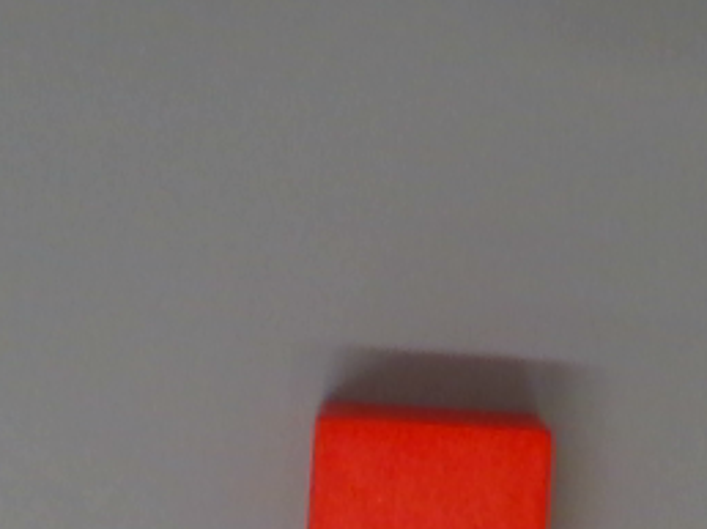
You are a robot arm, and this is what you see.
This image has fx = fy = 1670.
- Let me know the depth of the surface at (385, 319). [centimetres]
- It's about 32.7 centimetres away.
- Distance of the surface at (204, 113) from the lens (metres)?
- I'd say 0.326 metres.
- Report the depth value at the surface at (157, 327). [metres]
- Approximately 0.328 metres.
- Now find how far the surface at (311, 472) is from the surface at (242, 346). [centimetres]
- I'd say 2.8 centimetres.
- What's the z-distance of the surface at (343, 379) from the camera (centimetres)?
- I'd estimate 32.8 centimetres.
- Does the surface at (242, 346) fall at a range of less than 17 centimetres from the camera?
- Nope.
